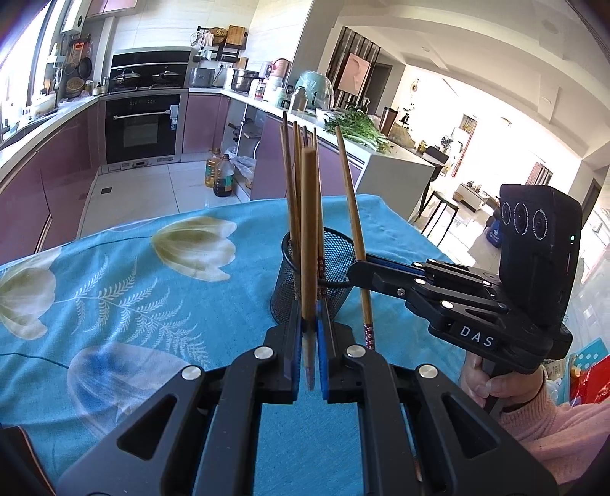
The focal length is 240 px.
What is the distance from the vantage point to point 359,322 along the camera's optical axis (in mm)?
286

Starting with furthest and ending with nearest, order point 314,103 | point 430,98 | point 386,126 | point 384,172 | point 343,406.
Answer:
point 430,98 → point 314,103 → point 386,126 → point 384,172 → point 343,406

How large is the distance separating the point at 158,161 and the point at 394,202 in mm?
2142

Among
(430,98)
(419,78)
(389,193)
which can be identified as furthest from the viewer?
(430,98)

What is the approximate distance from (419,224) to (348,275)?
9.764 feet

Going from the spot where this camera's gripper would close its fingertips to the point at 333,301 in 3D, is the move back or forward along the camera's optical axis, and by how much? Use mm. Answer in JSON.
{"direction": "forward", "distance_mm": 86}

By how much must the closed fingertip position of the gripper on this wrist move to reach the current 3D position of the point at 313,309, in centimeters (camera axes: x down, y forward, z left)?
(-0.4, -2.0, -0.3)

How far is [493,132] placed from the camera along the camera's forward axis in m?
3.81

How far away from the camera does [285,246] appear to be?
21.7 cm

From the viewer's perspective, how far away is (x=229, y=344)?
217 millimetres

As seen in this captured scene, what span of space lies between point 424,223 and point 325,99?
6.778ft

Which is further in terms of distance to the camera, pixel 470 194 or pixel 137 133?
pixel 470 194

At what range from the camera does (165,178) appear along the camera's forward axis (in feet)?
5.71

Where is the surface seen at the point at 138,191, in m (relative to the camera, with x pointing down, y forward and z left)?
(-0.439, 1.496, 1.357)

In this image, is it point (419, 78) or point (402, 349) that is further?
point (419, 78)

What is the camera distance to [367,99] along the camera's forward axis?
91.45 inches

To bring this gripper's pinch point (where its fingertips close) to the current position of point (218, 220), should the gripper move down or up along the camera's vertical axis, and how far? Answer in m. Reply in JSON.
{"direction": "up", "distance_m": 0.074}

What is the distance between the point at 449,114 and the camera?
438.9 cm

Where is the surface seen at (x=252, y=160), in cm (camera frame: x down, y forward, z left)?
(-62.6, 161.3, 40.4)

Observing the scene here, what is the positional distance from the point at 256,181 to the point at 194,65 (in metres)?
1.76

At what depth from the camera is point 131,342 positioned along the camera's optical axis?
174mm

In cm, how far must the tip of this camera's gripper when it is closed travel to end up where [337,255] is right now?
14.1

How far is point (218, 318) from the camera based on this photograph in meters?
0.24

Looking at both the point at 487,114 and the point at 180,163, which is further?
the point at 487,114

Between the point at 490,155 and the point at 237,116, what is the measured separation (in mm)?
5650

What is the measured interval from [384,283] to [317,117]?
1.15 meters

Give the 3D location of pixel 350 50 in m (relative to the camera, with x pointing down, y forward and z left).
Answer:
(-3.015, 2.647, -0.668)
